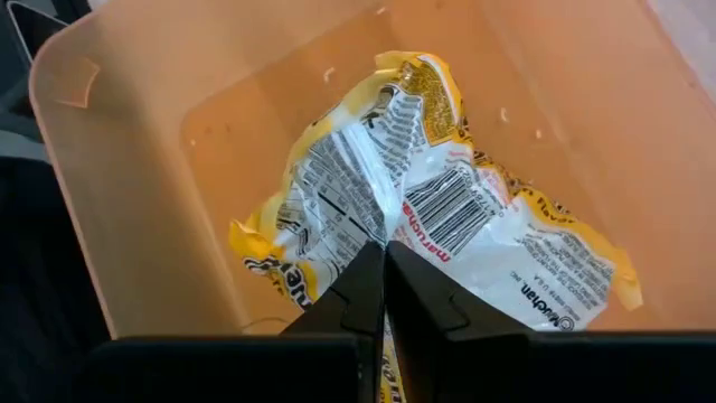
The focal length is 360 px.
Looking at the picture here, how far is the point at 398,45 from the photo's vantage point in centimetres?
17.3

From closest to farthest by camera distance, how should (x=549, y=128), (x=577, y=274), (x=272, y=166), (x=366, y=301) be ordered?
(x=366, y=301), (x=577, y=274), (x=549, y=128), (x=272, y=166)

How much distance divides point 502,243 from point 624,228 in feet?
0.237

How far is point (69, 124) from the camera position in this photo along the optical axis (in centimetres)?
13.6

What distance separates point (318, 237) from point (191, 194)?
4.16 inches

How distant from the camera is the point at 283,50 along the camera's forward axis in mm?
184

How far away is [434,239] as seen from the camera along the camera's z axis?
117 millimetres

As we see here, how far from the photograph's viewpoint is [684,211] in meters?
0.146

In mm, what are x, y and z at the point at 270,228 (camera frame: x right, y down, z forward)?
(-28, 10, 119)

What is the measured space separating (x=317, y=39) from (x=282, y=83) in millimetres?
28

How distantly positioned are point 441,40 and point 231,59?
0.351 ft

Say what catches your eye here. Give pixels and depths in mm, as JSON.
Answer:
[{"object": "orange bin", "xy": [135, 202], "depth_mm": 150}, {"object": "yellow snack packet", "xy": [431, 218], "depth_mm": 118}]

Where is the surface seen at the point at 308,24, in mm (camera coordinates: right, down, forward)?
(-24, -88, 183)

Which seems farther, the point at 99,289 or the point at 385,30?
the point at 385,30

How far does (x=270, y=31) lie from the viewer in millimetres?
187

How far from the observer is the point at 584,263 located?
0.117 m

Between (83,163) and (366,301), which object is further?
(83,163)

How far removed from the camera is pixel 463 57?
166 mm
